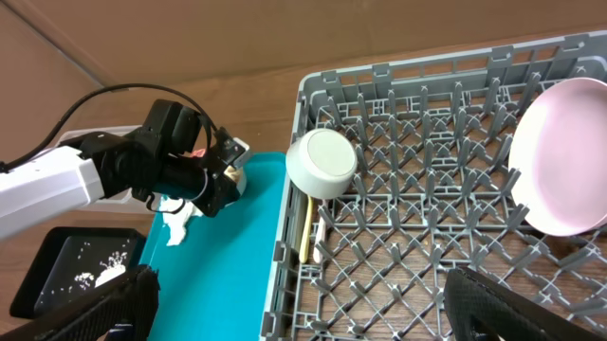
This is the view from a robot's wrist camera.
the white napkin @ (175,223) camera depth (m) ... 0.624
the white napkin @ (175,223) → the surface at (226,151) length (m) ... 0.232
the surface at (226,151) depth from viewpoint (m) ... 0.495
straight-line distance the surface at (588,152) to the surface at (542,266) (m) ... 0.158
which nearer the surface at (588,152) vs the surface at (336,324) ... surface at (588,152)
